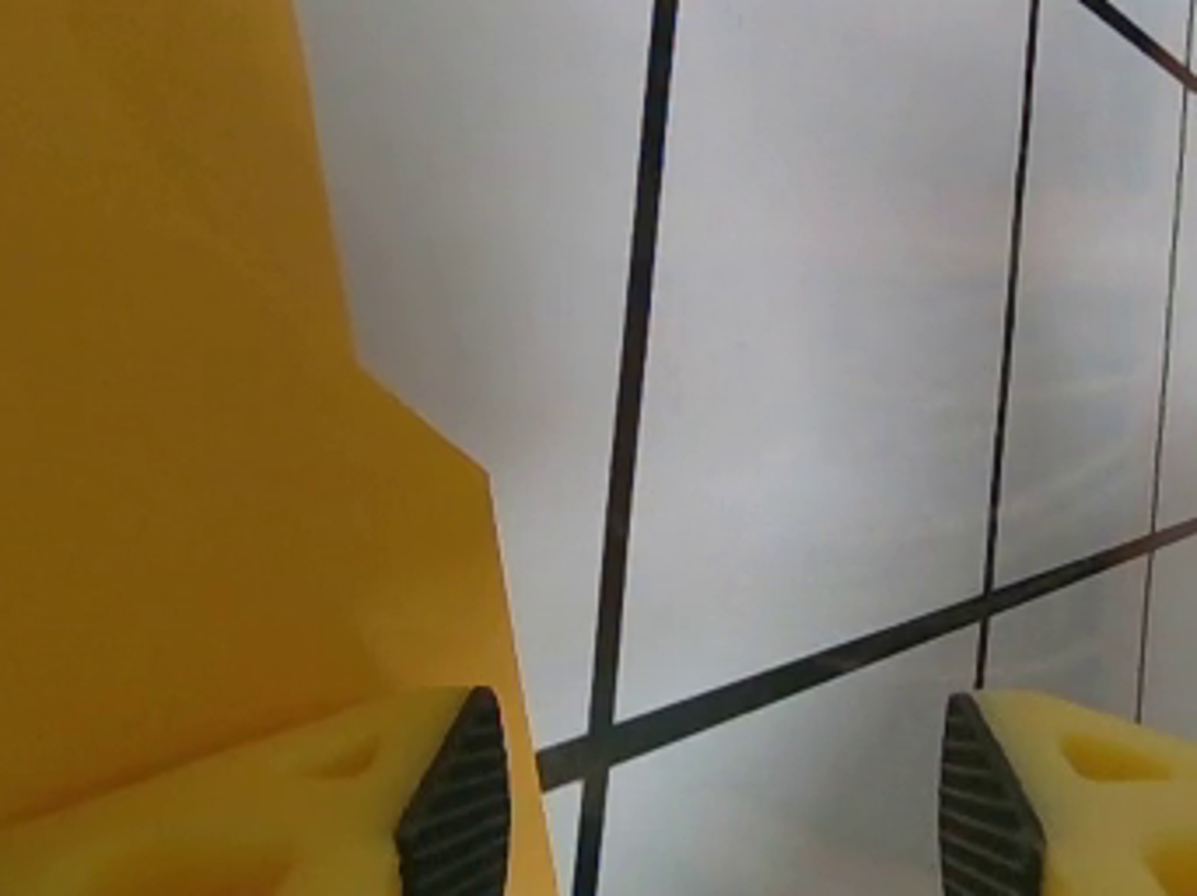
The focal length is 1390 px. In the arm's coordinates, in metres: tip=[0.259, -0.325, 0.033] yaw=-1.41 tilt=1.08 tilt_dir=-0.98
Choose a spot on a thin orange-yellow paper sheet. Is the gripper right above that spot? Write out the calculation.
Thin orange-yellow paper sheet: pixel (12, 498)
Spot straight below the gripper: (477, 686)
Gap right in the image ≈ -0.035 m
Gap up in the image ≈ 0.022 m
Image right, in the arm's axes = (cos(yaw), sin(yaw)) = (cos(-1.41), sin(-1.41)) = (0.160, -0.987)
Image up, in the arm's axes = (-sin(yaw), cos(yaw)) = (0.987, 0.160)
Move = gap right * image right + gap up * image up = -0.035 * (0.160, -0.987) + 0.022 * (0.987, 0.160) = (0.016, 0.038) m
Goal = tip + move = (0.259, -0.325) + (0.016, 0.038) = (0.275, -0.287) m
Distance to move = sqrt(0.016^2 + 0.038^2) = 0.041 m
Lined up (within 0.02 m)? 0.041 >= 0.02, so no
